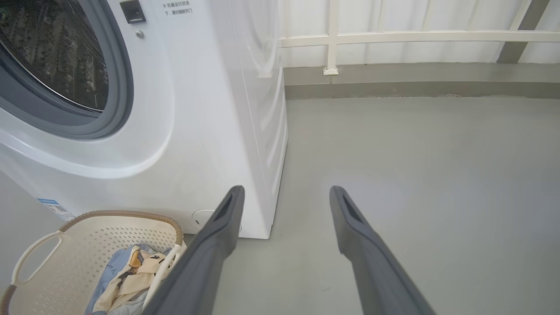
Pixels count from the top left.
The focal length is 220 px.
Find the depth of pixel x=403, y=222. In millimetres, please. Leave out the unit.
489
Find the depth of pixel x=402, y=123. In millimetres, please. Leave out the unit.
778
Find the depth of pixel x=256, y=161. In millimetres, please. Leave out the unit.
349
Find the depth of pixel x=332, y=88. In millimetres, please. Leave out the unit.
951
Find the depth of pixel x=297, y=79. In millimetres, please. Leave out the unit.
994
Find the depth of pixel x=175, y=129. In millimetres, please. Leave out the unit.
293
